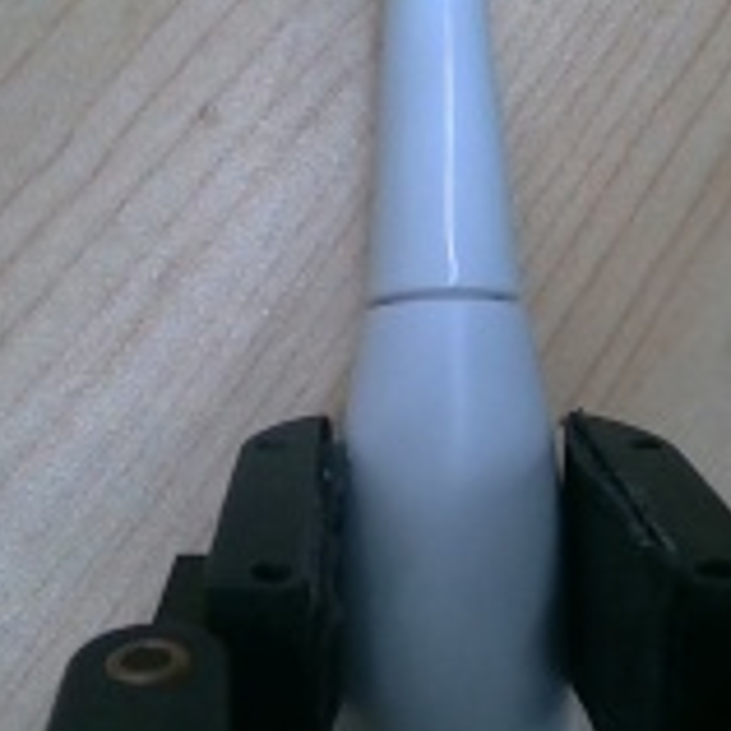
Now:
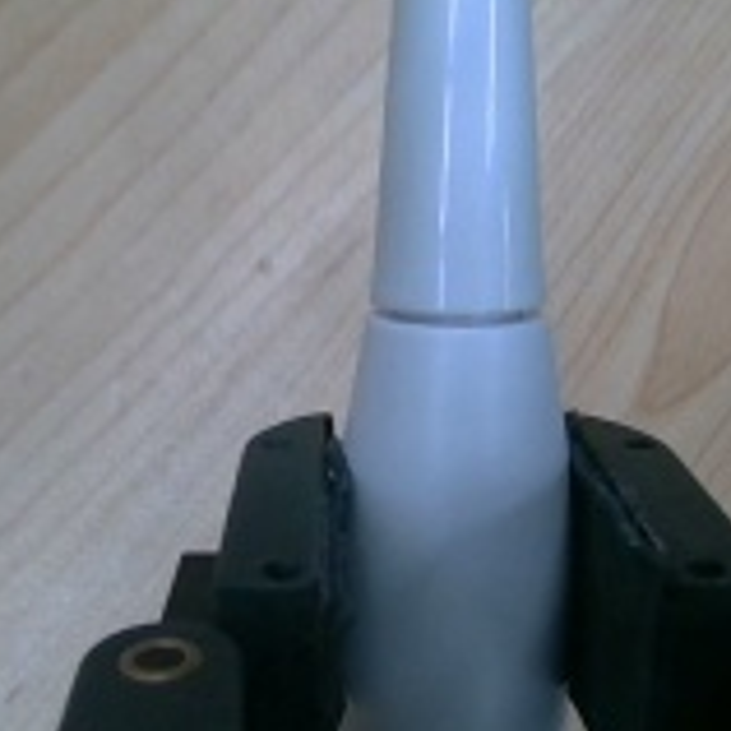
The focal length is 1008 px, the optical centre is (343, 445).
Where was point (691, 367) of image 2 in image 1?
out of view
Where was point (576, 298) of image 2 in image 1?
[670, 157]
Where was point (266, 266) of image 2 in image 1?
[209, 116]
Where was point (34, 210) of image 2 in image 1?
out of view
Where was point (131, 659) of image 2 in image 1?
on the gripper
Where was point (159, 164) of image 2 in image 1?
out of view
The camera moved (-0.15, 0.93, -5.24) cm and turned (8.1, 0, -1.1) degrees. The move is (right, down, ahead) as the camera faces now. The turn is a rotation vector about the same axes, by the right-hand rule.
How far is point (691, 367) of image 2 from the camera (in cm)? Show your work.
Match in image 1: out of view, so can't triangulate
Depth by eye ≈ 17.0 cm
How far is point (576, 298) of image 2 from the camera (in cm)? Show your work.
Match in image 1: (670, 157)
Lens distortion: small
With the camera's turn undone = (670, 157) rotated by (-8.1, 0, 1.1) degrees = (664, 312)
Disparity in x = 664 - 576 = 88 px
Pixels from centre = 664 - 343 = 321 px
Depth = (focal length · move right - pixels from centre · move ahead) / disparity = (1008 · (-0.15) - 321 · (-5.24)) / 88 = (-151.2 - (-1682.04)) / 88 = 1530.84 / 88 = 17.4 cm
